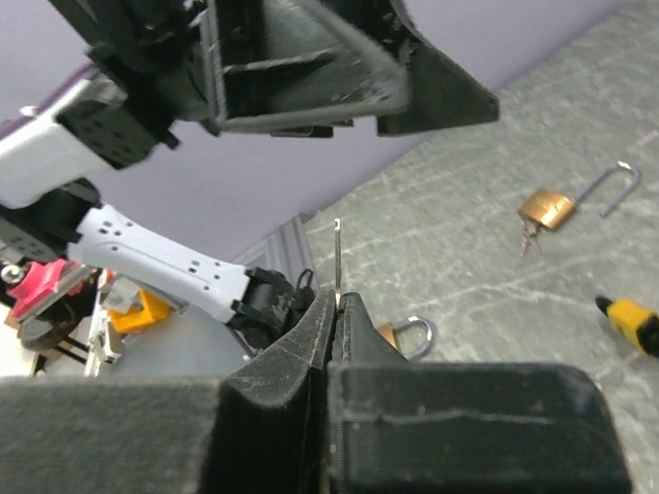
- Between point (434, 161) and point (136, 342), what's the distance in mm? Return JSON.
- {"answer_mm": 694}
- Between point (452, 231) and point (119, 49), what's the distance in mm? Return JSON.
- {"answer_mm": 484}
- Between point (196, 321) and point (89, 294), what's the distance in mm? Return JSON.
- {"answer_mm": 725}
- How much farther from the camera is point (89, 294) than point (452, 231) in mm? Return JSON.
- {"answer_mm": 777}
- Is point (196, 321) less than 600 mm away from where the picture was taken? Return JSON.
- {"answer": false}
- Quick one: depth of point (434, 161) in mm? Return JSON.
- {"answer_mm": 753}
